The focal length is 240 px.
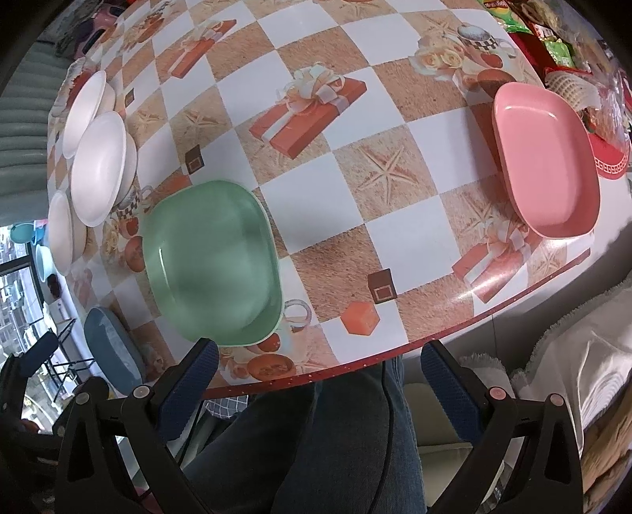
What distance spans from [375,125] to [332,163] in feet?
0.16

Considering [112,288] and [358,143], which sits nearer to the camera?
[358,143]

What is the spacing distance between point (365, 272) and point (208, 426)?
2.542ft

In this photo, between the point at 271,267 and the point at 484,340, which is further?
the point at 484,340

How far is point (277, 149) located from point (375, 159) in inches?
3.12

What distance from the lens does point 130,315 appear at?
251mm

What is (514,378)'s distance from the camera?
0.52m

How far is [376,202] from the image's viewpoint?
0.591 ft

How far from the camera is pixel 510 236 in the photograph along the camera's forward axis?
0.534ft

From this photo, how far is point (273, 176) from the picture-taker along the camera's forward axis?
0.19 metres

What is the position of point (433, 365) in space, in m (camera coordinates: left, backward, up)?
(-0.052, -0.095, -0.043)

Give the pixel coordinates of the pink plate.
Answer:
(547, 158)

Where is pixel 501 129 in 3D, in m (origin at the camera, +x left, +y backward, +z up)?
(-0.148, -0.131, 0.114)

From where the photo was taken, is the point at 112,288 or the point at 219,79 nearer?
the point at 219,79

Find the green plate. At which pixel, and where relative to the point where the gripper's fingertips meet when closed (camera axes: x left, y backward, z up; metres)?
(211, 261), offset (0.095, -0.074, 0.045)

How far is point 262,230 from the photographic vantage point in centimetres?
19.1

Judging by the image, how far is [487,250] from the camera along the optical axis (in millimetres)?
170

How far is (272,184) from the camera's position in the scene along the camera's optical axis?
0.19m
